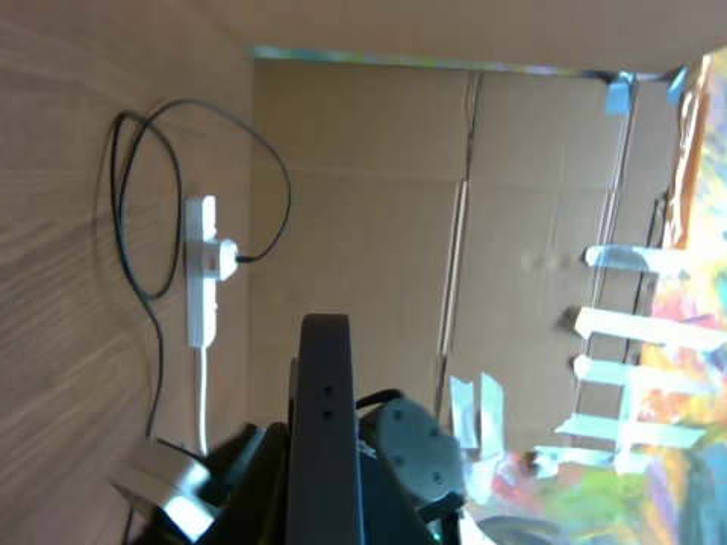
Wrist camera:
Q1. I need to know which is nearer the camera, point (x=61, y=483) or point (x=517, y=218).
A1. point (x=61, y=483)

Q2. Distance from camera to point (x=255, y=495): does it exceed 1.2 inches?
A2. Yep

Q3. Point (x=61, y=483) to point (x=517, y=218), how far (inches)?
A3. 35.3

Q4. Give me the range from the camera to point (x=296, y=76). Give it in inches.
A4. 37.6

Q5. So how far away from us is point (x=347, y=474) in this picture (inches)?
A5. 2.8

